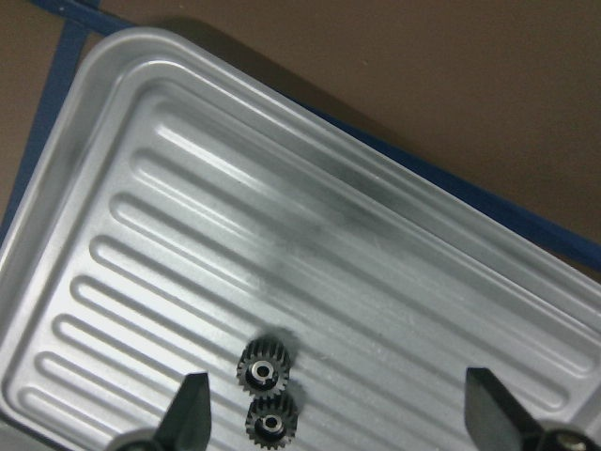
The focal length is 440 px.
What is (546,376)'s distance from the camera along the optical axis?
7.21 inches

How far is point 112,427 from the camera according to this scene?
19.8 centimetres

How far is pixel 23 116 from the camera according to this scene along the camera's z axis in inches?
6.87

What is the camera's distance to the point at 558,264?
0.173 metres

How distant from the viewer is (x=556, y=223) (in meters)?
0.172

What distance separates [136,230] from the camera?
17.9cm

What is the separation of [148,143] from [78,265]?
0.199 ft

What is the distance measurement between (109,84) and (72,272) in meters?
0.079

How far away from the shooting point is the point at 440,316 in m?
0.180

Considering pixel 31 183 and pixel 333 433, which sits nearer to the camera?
pixel 31 183

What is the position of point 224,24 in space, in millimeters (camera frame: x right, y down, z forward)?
(-29, -75, 164)

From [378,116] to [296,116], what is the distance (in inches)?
1.25

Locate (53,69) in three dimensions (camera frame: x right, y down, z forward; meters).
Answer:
(-0.098, -0.061, 0.170)

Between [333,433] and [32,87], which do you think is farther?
[333,433]

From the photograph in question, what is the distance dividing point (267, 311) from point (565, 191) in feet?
0.420

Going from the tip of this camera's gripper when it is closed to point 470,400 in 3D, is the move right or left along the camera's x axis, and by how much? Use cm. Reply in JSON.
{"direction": "right", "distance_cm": 4.3}

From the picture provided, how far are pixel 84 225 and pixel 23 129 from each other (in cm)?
4.6

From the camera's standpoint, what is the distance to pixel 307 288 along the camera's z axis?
181 millimetres

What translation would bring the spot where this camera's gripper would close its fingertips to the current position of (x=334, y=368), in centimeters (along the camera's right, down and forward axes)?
(0.2, 0.4, 2.7)

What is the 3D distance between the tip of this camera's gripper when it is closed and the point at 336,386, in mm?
31

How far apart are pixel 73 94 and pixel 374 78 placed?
11.3 centimetres

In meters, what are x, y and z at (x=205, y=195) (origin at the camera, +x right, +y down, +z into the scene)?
(-0.039, -0.012, 0.175)

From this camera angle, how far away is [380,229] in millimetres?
174

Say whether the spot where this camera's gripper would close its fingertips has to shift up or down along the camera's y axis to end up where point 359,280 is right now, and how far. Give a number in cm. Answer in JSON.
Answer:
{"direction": "up", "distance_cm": 3.5}

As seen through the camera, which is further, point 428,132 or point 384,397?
point 384,397
